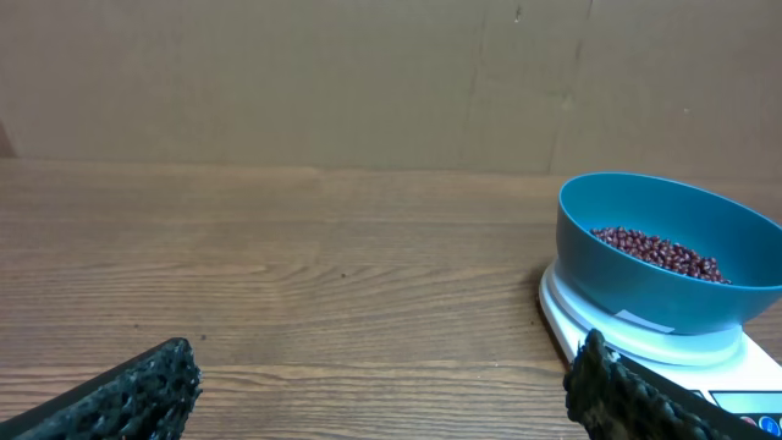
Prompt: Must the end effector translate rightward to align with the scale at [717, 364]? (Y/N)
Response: Y

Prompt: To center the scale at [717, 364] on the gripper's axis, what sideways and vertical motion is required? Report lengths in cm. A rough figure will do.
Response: It's 23 cm right and 14 cm down.

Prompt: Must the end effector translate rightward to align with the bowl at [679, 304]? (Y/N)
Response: Y

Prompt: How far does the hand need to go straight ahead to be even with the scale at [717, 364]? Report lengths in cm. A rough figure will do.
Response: Something like 14 cm.

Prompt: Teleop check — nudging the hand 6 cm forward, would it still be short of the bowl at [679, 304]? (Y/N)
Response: Y

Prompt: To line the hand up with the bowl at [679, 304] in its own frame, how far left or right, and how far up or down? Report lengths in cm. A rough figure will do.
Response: Move the gripper 19 cm right and 9 cm down.

